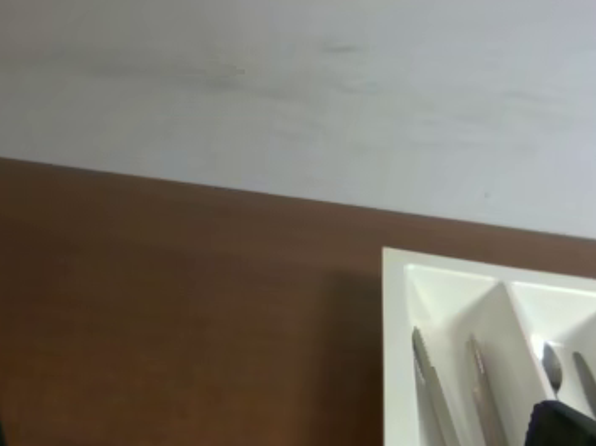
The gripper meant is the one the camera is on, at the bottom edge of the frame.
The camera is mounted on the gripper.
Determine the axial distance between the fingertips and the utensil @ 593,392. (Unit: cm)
22

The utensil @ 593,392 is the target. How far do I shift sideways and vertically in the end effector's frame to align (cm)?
right 22 / down 19

